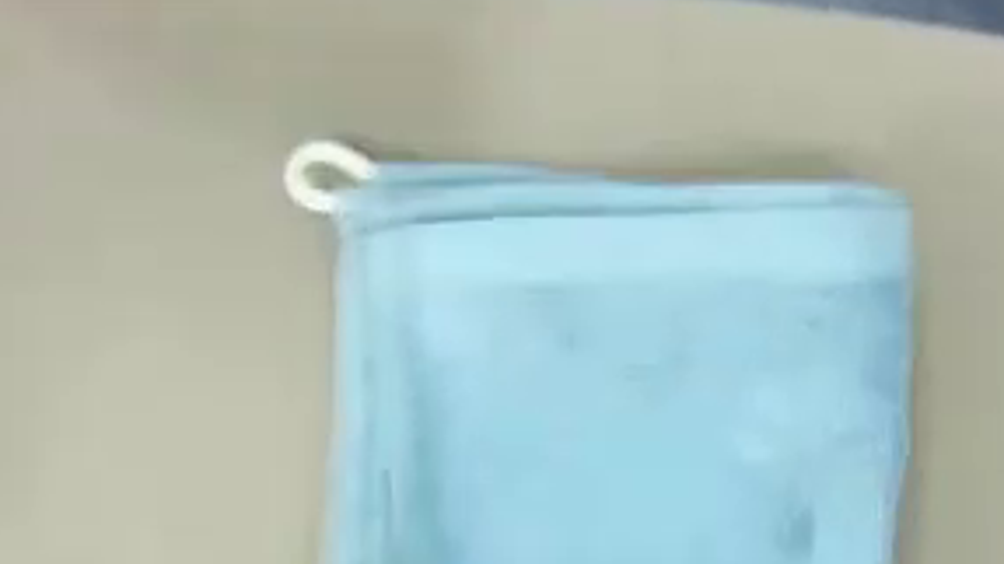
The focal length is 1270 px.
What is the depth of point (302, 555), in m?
0.405
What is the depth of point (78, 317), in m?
0.412
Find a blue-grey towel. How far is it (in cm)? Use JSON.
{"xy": [627, 485], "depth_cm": 36.9}
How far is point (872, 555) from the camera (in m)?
0.352
